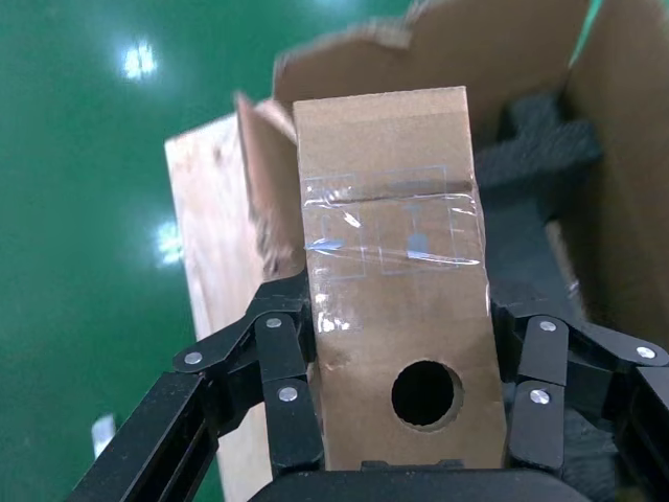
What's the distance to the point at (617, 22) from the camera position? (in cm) It's about 33.7 centimeters away.
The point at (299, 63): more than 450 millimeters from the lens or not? No
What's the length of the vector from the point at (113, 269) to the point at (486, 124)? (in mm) About 496 millimeters apart.
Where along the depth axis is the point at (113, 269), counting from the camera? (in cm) Around 60.8 centimeters.
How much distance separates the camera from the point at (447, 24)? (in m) Maybe 0.347 meters.
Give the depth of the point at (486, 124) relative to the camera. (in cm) The point at (486, 124) sits about 48.1 centimeters away.
